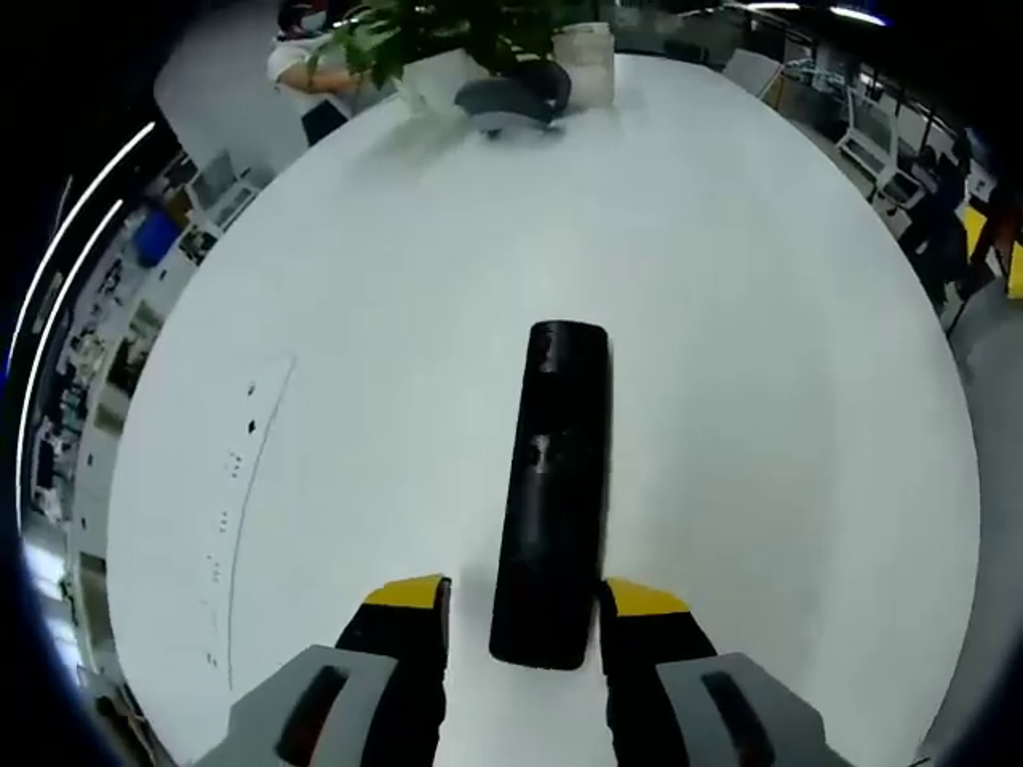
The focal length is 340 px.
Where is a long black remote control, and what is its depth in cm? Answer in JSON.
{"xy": [549, 574], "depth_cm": 11.5}
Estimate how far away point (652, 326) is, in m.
0.168
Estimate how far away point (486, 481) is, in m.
0.150
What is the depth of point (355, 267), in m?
0.235
